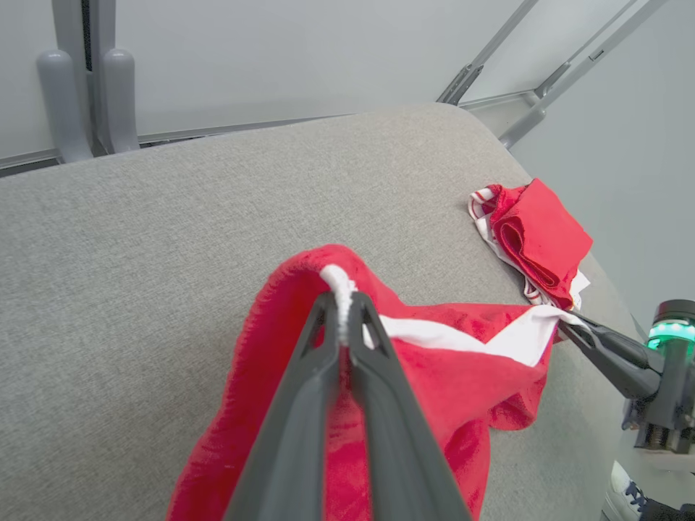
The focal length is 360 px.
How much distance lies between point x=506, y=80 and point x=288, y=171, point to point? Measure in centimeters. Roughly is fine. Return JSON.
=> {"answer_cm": 132}
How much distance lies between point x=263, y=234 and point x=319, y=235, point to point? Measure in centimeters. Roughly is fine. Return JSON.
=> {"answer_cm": 5}
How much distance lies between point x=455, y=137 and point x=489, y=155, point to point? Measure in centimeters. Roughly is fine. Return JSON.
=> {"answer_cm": 6}
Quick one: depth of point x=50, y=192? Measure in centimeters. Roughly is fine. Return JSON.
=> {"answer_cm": 23}
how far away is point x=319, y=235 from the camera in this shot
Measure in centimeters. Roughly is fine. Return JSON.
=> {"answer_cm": 29}
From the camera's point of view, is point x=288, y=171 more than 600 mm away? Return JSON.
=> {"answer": false}
